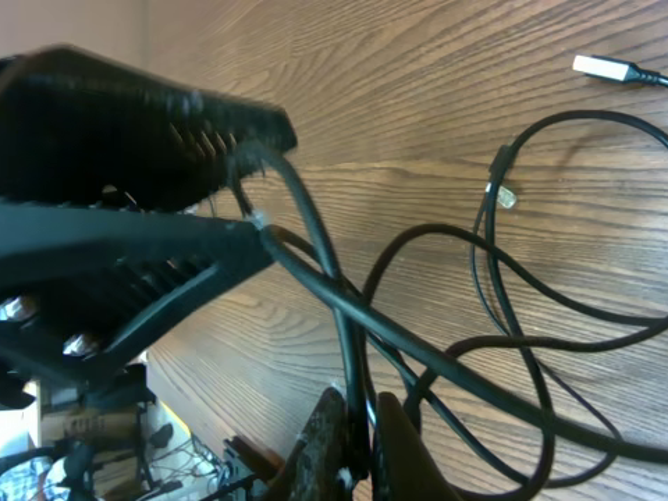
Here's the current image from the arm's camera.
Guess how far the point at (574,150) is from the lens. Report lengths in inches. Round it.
approximately 11 in
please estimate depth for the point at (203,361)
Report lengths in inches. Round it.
approximately 29 in
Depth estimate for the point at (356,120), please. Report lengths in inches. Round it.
approximately 17 in
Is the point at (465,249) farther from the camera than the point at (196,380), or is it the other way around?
the point at (196,380)
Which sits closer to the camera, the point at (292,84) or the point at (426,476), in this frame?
the point at (426,476)
